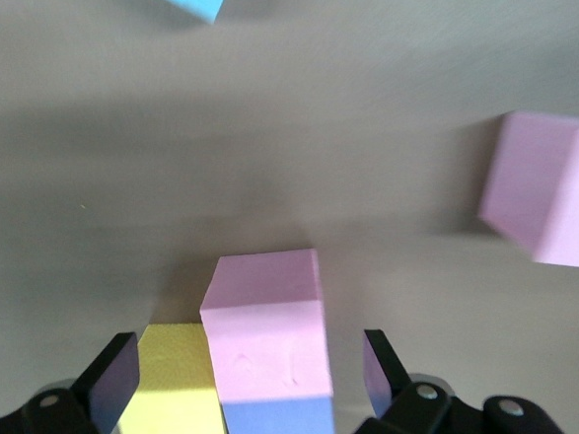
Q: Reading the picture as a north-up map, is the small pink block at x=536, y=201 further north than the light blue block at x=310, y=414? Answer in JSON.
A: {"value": "yes"}
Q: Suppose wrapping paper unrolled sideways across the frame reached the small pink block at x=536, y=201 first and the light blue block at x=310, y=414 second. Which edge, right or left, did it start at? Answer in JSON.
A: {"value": "right"}
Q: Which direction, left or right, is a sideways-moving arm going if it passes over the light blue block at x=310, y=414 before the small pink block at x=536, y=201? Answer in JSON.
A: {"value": "right"}
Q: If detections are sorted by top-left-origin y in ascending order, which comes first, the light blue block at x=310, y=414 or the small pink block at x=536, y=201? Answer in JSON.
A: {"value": "the small pink block"}
